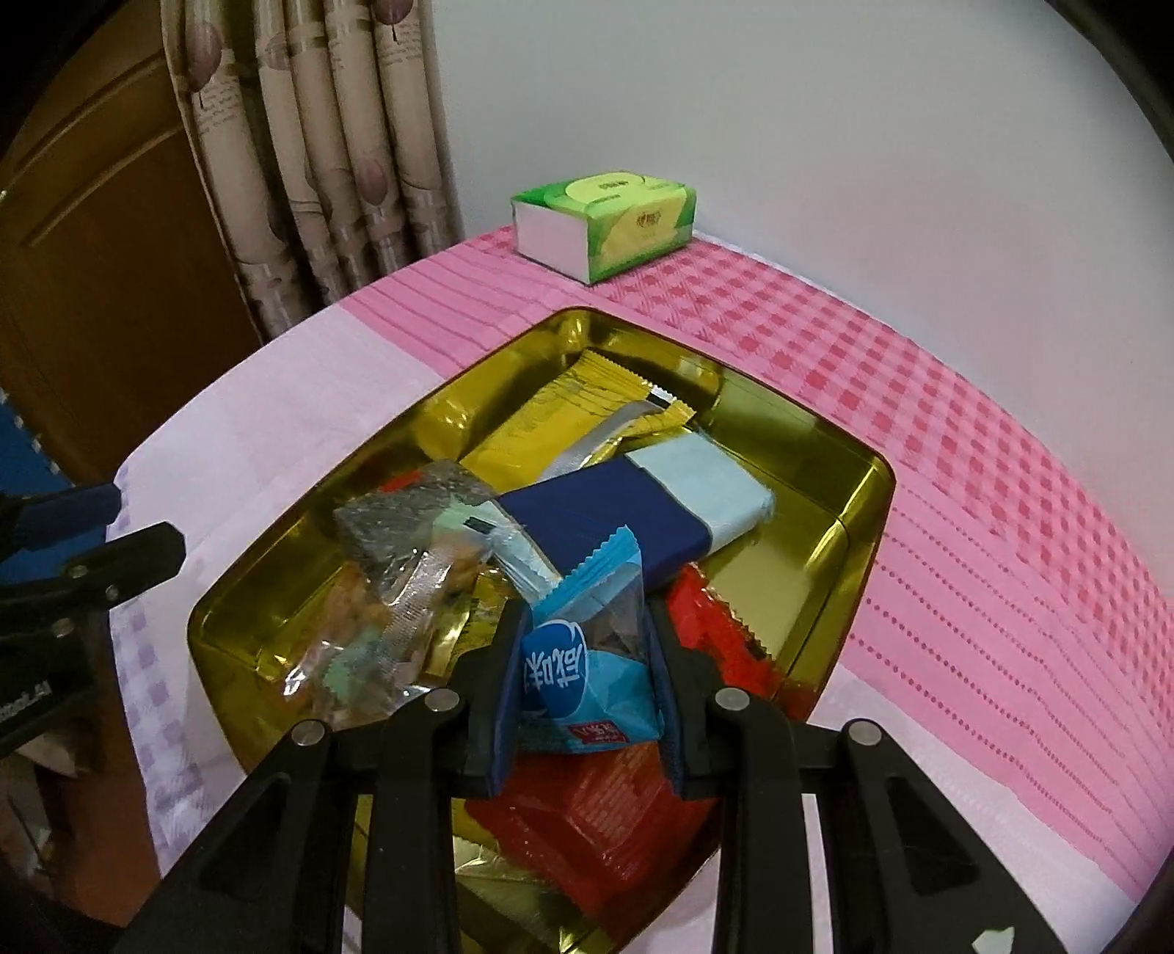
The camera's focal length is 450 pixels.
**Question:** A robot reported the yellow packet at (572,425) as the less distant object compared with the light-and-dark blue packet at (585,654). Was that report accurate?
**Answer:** No

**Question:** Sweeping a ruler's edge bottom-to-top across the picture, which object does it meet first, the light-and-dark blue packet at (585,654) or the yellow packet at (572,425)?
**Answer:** The light-and-dark blue packet

